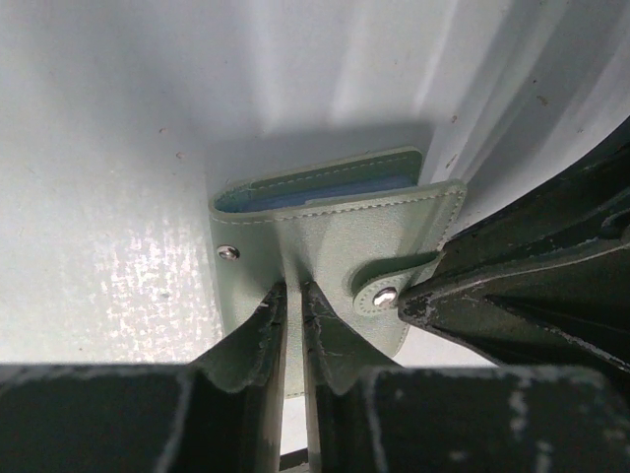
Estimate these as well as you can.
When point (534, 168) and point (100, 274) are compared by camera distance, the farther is point (534, 168).
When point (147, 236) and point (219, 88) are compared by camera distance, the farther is point (147, 236).
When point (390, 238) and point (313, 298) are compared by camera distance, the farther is point (390, 238).
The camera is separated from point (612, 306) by 0.122 meters.
